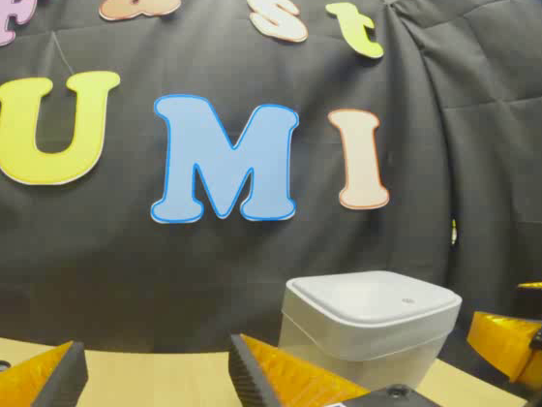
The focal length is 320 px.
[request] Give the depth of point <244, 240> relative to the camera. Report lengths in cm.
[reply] 73.1 centimeters
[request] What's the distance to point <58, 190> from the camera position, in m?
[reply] 0.565 meters
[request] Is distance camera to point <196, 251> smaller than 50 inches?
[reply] Yes
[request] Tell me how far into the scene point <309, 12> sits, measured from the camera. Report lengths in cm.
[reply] 73.5 centimeters
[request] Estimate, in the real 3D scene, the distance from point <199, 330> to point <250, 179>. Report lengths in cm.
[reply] 43.3 centimeters
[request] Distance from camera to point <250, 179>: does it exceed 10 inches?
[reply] Yes
